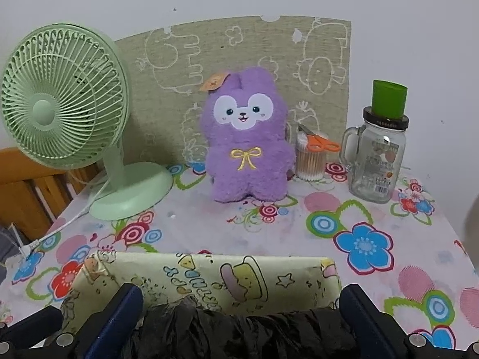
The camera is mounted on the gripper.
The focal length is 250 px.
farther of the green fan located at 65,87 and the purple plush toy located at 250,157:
the purple plush toy
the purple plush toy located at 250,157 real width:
12.0 centimetres
